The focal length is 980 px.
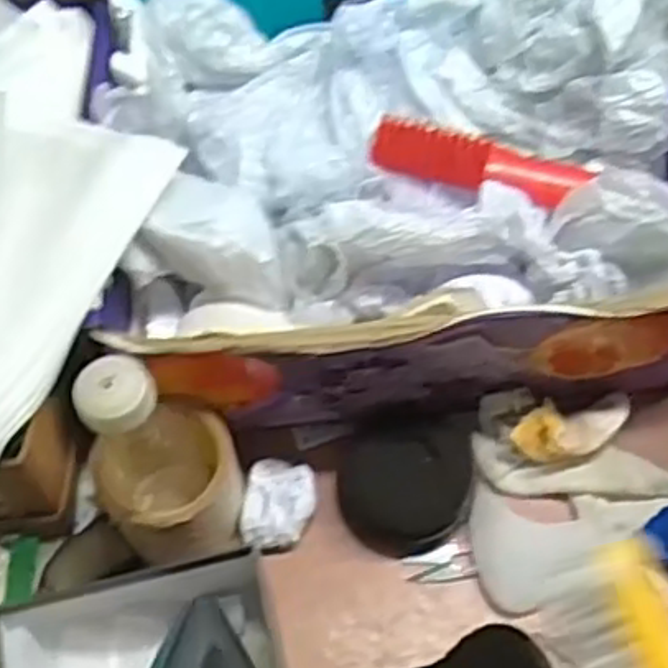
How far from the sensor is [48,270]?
2.003ft

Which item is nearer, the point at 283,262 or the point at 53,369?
the point at 53,369

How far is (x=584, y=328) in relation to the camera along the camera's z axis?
61.6 cm

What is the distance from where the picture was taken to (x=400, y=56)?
668mm

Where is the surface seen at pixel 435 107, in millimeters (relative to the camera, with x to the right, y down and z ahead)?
(69, -153, 670)

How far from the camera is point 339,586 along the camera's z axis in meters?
0.647

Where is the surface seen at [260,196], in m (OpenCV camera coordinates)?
(-0.048, -0.091, 0.654)

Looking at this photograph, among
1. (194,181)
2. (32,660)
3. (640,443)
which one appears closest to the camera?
(32,660)

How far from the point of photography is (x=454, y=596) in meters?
0.635

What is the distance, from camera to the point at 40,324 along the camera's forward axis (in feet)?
1.937

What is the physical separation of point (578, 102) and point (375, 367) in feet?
0.721

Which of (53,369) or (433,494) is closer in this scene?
(53,369)

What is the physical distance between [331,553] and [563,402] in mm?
193

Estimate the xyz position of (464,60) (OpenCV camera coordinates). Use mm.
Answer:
(90, -189, 683)

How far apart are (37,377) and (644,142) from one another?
0.412m

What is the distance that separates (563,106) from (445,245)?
13.7cm

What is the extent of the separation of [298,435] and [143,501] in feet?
0.387

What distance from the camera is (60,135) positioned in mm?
642

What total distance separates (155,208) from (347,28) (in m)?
0.185

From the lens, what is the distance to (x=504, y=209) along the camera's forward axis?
24.49 inches

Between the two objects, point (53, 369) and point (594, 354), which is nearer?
point (53, 369)

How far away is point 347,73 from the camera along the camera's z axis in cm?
68.5

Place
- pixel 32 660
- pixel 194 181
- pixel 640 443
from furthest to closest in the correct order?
pixel 640 443, pixel 194 181, pixel 32 660
